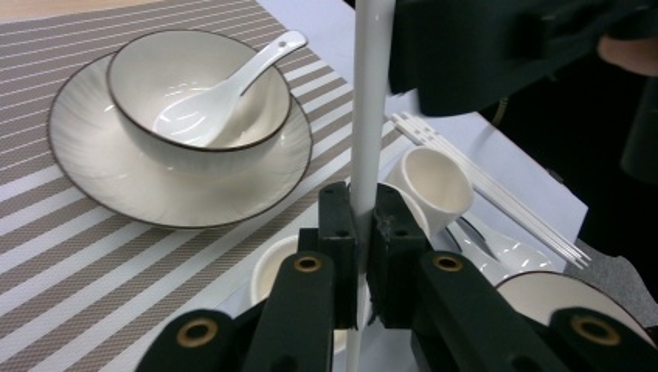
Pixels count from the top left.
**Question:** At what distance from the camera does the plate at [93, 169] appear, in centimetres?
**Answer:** about 23 cm

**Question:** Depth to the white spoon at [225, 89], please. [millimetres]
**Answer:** about 252 mm

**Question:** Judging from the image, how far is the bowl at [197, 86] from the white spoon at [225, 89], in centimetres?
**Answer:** about 3 cm

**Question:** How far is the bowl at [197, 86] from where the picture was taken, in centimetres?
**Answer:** about 26 cm

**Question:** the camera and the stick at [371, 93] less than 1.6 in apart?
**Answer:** no

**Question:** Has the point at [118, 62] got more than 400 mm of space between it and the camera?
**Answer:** no

